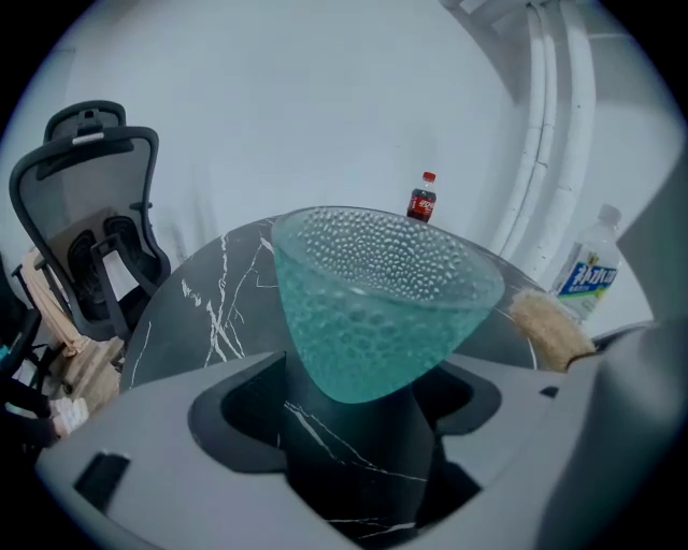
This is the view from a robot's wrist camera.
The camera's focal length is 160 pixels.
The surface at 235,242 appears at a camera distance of 24 centimetres.
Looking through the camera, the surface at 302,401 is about 8 centimetres away.
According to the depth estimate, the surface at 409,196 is 68 centimetres from the camera.
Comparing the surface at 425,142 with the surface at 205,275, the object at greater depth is the surface at 425,142.
